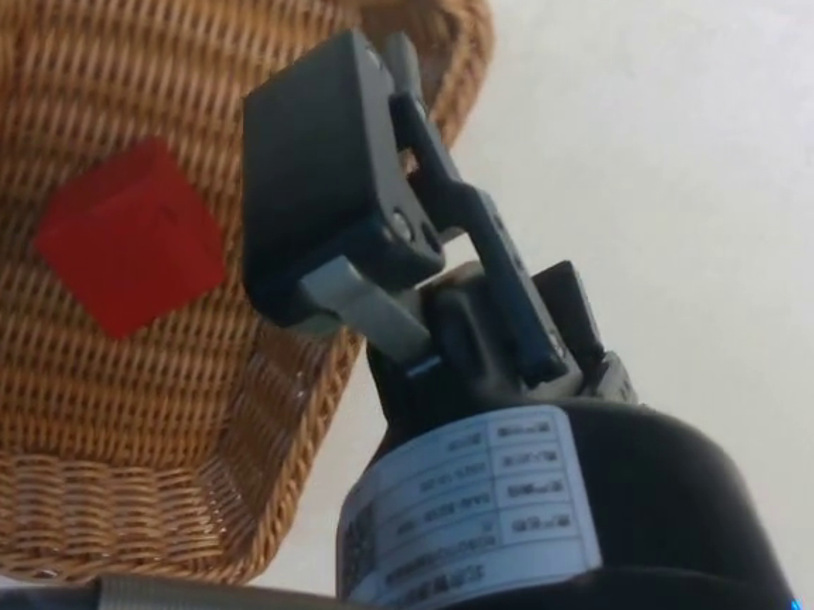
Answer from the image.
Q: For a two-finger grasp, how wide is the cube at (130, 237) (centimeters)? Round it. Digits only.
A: 7
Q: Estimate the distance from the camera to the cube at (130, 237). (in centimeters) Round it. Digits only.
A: 32
